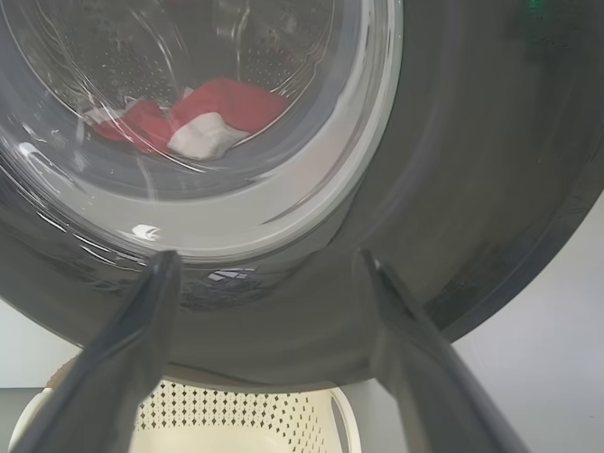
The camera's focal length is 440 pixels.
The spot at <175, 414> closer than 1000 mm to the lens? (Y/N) Y.
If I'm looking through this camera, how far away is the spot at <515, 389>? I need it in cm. 71.4
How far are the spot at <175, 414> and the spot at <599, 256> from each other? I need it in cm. 102.6
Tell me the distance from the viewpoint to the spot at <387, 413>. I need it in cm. 63.2
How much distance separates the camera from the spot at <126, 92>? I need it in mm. 429
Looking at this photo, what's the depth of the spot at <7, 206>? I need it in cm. 35.4
